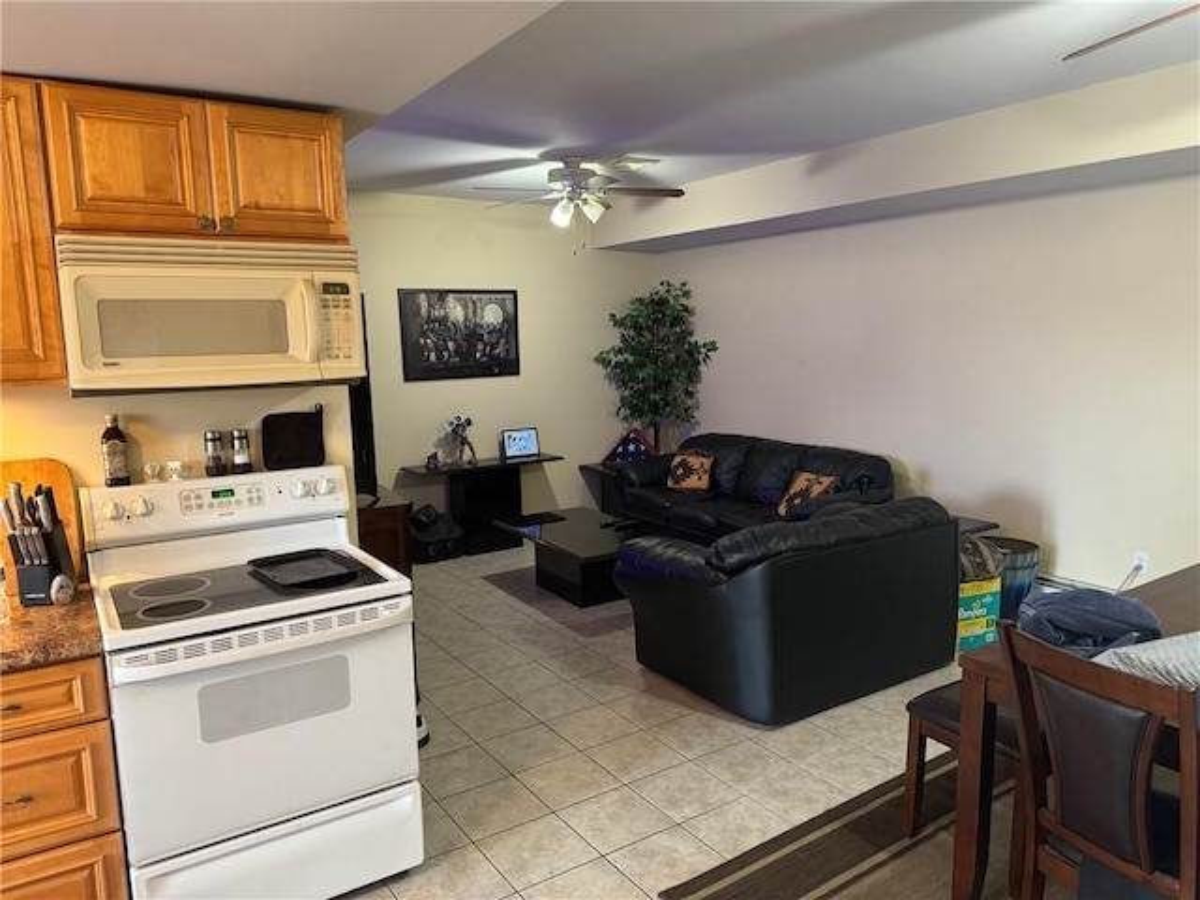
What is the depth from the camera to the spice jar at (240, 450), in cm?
262.9
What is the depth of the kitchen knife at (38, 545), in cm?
224.6
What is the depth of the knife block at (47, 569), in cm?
223.8
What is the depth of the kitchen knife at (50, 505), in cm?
233.0
